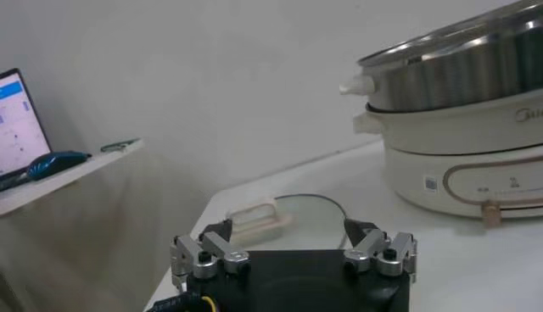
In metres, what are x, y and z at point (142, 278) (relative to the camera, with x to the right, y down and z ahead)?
(-0.434, 0.396, 0.915)

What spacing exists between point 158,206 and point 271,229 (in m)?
0.52

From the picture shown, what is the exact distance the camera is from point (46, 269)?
0.94 m

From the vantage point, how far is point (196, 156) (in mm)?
780

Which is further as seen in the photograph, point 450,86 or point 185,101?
point 185,101

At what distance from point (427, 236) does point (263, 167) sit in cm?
49.0

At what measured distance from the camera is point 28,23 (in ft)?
2.32

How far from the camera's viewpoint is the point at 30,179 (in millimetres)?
547

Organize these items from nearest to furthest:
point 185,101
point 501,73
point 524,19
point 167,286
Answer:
1. point 524,19
2. point 501,73
3. point 167,286
4. point 185,101

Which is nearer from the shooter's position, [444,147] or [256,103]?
[444,147]

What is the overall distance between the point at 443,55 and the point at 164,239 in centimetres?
85.9

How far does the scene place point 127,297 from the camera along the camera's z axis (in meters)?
0.94

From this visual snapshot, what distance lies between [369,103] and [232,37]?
0.41 meters

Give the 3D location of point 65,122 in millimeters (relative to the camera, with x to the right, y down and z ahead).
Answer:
(-589, -102, 780)

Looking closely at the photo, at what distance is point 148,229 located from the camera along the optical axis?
861mm

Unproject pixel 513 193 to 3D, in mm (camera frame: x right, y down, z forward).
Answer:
(258, 38, 296)

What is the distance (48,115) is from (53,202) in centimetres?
27.4

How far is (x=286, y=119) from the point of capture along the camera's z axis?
0.73 metres

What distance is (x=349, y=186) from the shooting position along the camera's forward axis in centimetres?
54.4

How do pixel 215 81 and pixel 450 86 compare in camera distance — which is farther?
pixel 215 81

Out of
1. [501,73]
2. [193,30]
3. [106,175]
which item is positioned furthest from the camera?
[106,175]

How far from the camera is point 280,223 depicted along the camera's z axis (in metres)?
0.44

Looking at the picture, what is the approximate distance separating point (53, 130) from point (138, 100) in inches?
11.11
